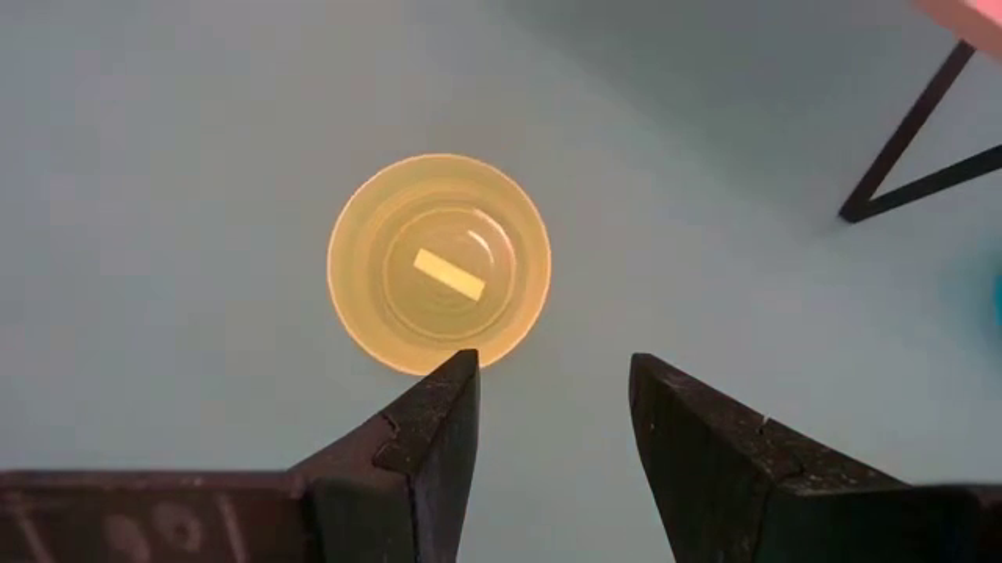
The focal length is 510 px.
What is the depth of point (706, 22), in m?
0.35
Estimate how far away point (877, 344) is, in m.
0.32
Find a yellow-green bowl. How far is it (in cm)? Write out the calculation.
Position in the image: (376, 310)
Edges: (327, 265), (550, 265)
Size in pixels = 550 - 327 = 223 px
Real size ≈ 11.7 cm
Depth = focal length × real size / size in pixels = 510 × 11.7 / 223 = 26.8 cm
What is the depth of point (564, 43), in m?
0.34
